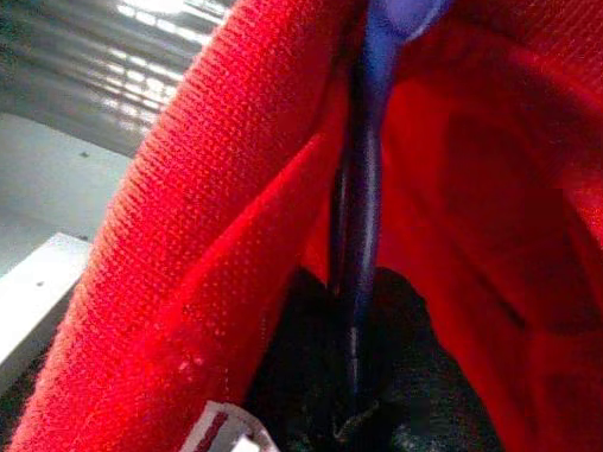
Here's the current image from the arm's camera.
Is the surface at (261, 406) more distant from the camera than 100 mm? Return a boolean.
false

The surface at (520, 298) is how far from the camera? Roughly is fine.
around 116 mm

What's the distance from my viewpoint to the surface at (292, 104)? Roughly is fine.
around 61 mm

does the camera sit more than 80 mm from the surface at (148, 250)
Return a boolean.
false

